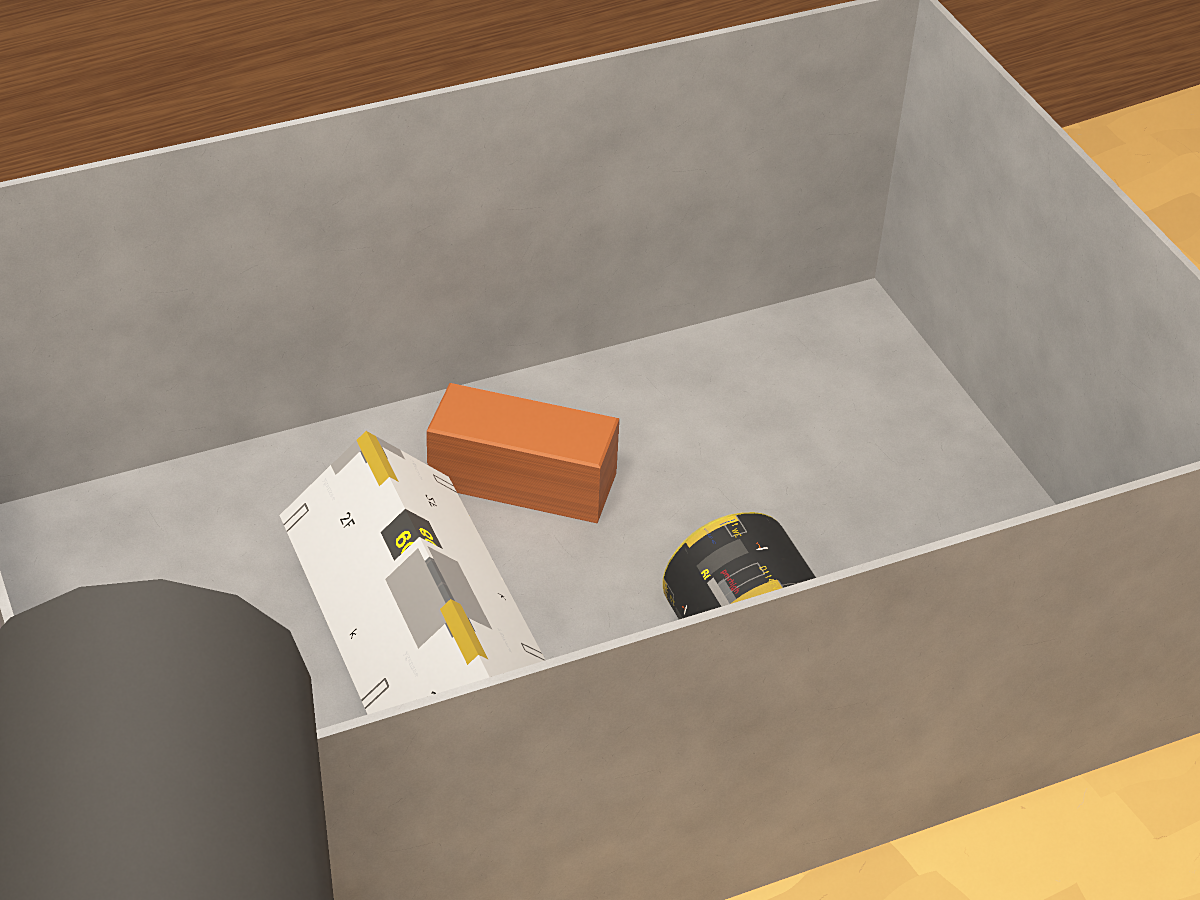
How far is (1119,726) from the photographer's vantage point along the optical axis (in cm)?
109.4

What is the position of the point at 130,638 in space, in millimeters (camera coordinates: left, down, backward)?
(139, 56, -631)

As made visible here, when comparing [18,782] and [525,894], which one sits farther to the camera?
[525,894]

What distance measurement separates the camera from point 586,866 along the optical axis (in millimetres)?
978

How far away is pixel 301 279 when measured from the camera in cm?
120.0

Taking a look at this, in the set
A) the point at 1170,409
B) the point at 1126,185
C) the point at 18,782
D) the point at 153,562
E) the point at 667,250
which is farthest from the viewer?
the point at 1126,185

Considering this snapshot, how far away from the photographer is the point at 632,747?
0.93 m

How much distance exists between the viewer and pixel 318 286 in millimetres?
1209

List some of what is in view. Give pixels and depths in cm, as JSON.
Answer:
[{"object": "box", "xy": [404, 578], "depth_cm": 107.6}]

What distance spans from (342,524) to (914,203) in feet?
1.42

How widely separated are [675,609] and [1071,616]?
8.94 inches

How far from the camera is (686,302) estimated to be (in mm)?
1339

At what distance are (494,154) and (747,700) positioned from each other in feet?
1.30

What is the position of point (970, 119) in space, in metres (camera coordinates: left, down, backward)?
(-0.214, -0.191, -1.229)

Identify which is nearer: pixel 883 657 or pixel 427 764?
pixel 427 764

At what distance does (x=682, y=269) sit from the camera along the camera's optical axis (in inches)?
51.89

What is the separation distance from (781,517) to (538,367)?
0.19 metres

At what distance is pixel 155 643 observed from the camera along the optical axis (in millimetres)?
630
